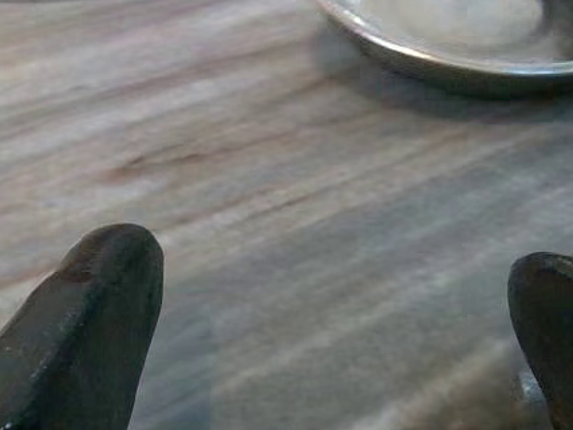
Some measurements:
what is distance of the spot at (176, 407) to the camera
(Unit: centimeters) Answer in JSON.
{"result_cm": 10}

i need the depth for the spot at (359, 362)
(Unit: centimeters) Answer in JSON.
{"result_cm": 11}

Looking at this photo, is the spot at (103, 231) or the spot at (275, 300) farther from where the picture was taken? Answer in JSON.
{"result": "spot at (275, 300)"}

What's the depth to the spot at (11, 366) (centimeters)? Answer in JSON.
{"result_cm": 6}

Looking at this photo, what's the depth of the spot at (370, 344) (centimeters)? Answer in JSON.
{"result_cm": 11}

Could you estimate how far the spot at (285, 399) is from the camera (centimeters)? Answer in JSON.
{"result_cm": 10}

